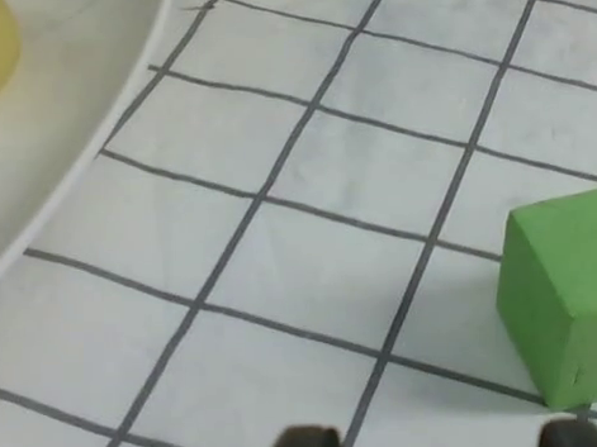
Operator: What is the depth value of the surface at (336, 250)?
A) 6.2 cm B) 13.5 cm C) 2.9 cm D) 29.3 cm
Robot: D)
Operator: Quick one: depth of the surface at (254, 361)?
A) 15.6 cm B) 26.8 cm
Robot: B)
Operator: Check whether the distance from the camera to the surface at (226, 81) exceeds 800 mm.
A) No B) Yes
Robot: A)
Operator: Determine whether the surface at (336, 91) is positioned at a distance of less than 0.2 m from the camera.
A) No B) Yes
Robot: A)
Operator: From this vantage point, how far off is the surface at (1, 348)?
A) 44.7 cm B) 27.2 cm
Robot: B)
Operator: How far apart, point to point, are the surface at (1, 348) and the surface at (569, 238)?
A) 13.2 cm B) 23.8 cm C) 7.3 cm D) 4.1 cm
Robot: A)
